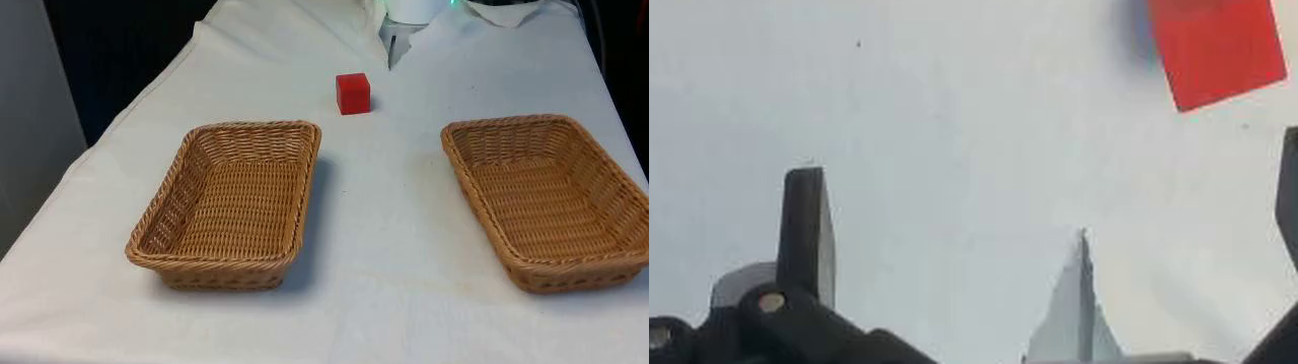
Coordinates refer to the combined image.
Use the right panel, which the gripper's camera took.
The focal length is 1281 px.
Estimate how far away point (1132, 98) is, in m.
0.635
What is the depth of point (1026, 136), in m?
0.652
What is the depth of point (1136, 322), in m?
0.746
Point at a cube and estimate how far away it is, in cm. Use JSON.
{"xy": [1211, 18], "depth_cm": 54.2}
